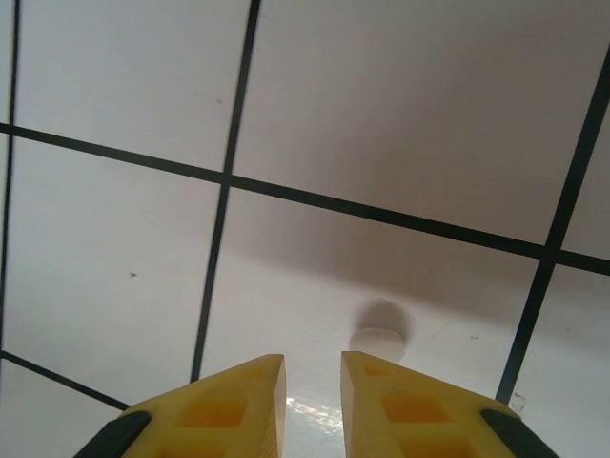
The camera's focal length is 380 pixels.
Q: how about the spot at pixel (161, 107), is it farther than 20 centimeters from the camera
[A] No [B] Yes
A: A
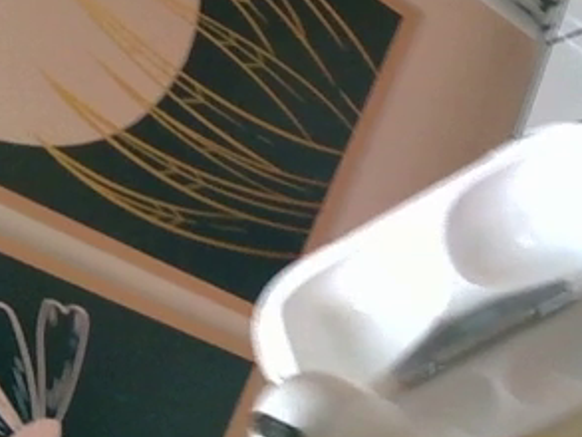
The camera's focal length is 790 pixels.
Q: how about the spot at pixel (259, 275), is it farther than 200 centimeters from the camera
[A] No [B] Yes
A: A
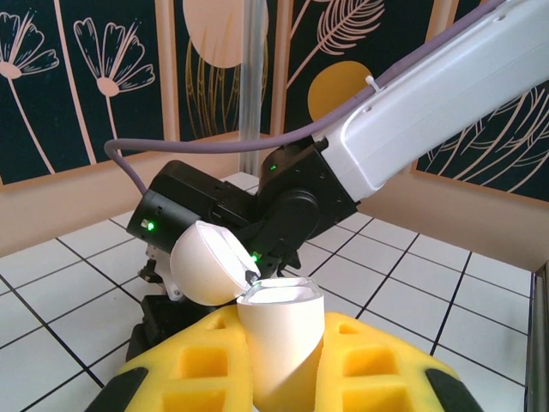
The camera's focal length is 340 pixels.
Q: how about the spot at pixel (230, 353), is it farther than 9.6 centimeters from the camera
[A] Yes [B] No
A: B
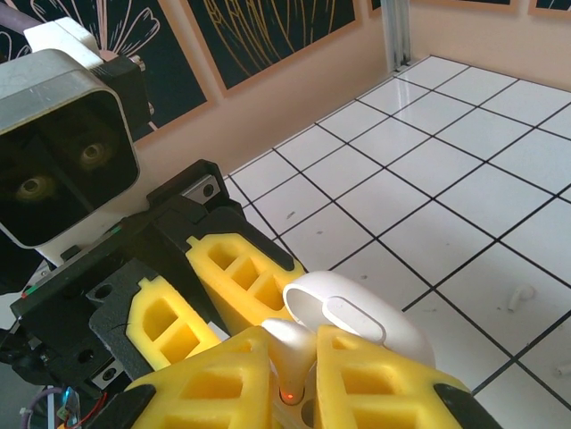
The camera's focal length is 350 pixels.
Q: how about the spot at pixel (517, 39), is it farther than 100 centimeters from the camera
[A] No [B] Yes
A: A
